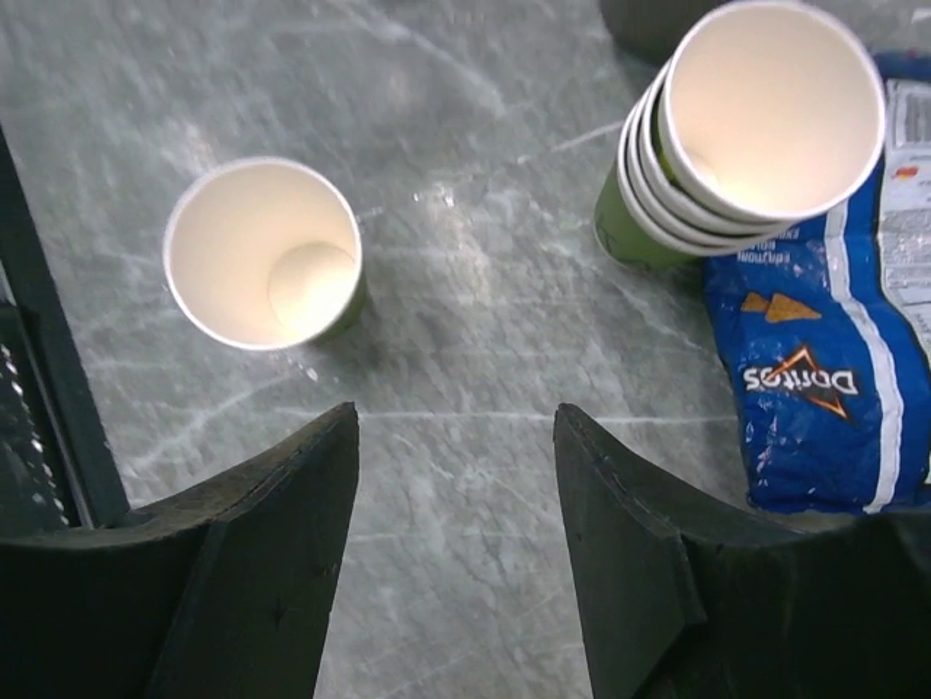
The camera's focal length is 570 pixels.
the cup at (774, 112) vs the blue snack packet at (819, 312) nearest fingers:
the cup
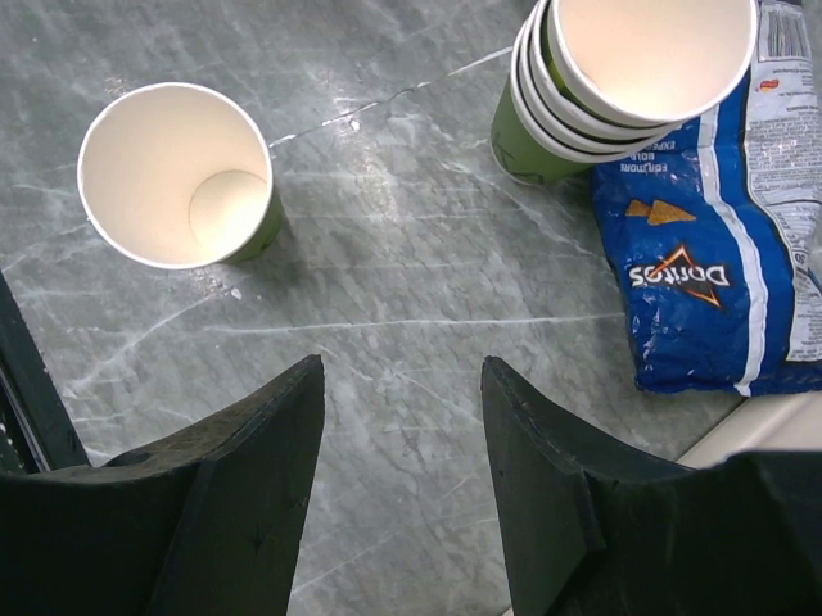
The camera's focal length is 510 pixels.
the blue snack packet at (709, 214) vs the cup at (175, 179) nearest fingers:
the cup
